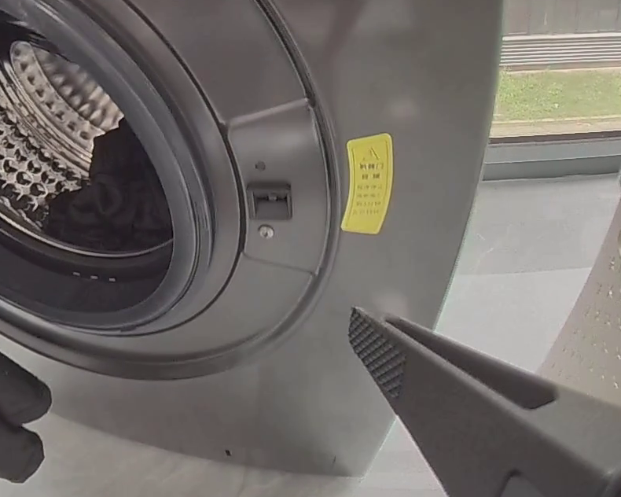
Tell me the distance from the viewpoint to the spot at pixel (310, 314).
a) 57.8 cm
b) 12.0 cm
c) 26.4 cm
c
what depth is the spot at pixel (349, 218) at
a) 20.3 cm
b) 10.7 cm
a
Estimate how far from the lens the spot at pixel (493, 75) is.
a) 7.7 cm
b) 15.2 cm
b
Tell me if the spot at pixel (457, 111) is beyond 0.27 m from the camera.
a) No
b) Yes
a
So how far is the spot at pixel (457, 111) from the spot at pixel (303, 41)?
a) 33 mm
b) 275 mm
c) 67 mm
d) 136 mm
c
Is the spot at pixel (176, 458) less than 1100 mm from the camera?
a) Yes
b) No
a
